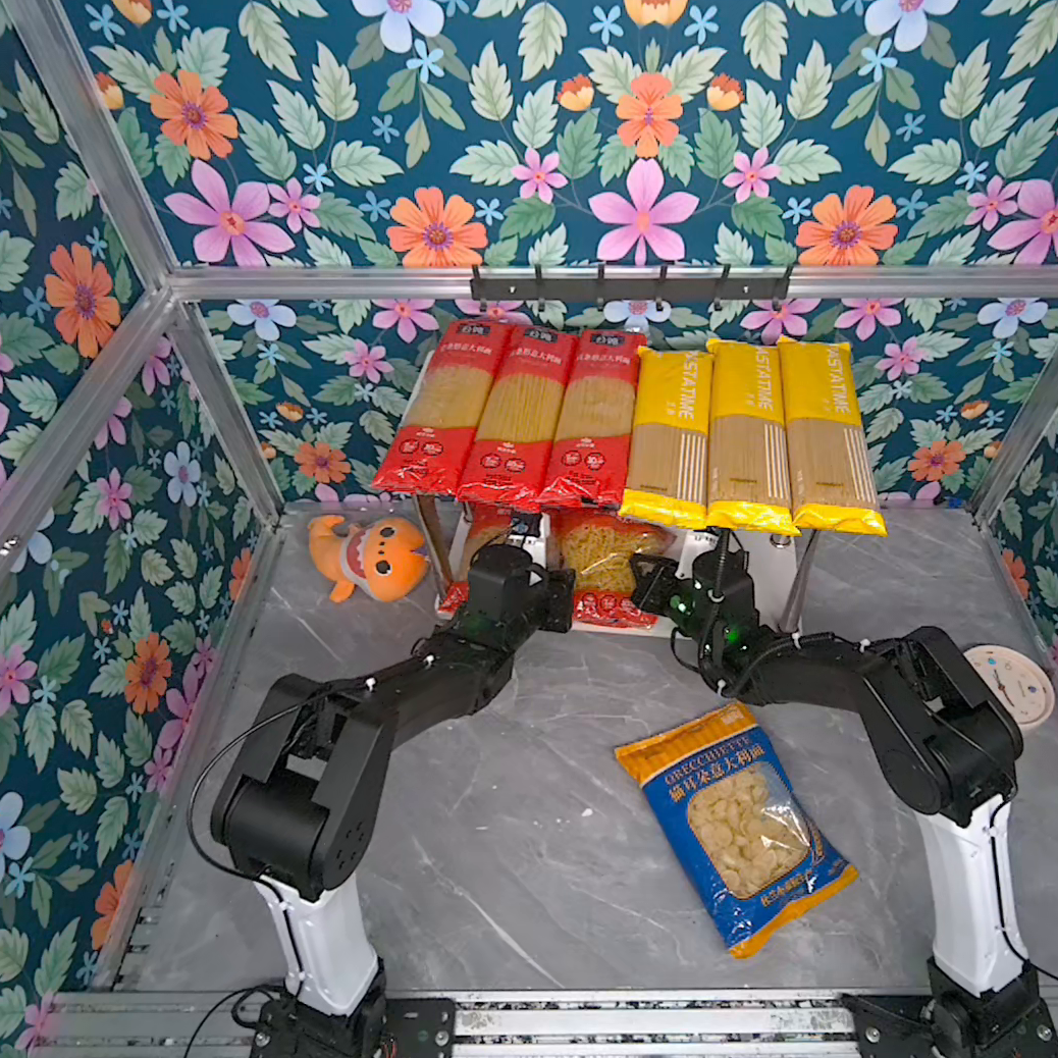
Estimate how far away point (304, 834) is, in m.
0.491
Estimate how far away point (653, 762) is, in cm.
90.8
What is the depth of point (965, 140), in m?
0.831
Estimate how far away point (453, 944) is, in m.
0.821
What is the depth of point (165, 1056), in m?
0.757
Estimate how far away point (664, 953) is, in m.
0.816
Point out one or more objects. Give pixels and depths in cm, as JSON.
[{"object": "yellow spaghetti box back", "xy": [667, 481], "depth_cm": 74.1}, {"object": "yellow spaghetti box hidden", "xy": [833, 490], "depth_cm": 72.4}, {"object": "yellow spaghetti box front", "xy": [748, 450], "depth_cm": 76.6}, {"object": "orange plush toy", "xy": [385, 558], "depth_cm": 105.1}, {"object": "black hook rail", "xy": [600, 286], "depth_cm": 93.4}]
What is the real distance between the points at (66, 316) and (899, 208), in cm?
95.3
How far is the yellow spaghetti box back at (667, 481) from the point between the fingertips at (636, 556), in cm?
27.3
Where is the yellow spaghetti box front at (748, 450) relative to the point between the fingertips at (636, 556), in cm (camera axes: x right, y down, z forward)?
10.1, -10.3, -23.9
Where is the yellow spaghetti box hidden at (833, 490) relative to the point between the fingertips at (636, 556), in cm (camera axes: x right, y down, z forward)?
17.4, -5.6, -28.2
